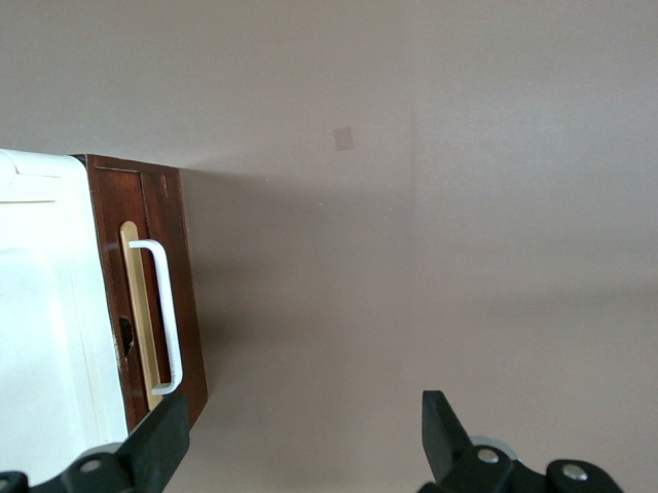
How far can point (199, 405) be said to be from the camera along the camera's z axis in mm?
570

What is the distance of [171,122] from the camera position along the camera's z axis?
1.764 ft

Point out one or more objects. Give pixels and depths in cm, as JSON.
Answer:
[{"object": "handle", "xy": [166, 313], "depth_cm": 42.3}]

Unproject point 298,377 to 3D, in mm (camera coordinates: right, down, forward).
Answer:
(-50, 189, 598)

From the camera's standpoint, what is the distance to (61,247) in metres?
0.31

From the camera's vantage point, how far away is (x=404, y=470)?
0.62m

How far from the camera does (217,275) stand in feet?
1.88

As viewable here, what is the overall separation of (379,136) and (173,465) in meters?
0.48

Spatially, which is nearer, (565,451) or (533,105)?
(533,105)

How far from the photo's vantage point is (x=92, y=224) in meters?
0.36

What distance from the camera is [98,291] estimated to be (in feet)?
1.17

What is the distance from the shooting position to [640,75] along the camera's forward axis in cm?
52.3

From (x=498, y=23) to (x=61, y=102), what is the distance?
58.9 cm

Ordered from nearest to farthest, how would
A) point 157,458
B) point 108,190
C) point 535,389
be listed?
point 157,458 → point 108,190 → point 535,389

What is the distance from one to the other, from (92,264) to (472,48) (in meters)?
0.51

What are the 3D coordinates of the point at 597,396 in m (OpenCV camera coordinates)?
(0.403, 0.220, 0.600)

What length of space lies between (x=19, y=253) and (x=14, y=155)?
70mm

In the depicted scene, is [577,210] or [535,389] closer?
[577,210]
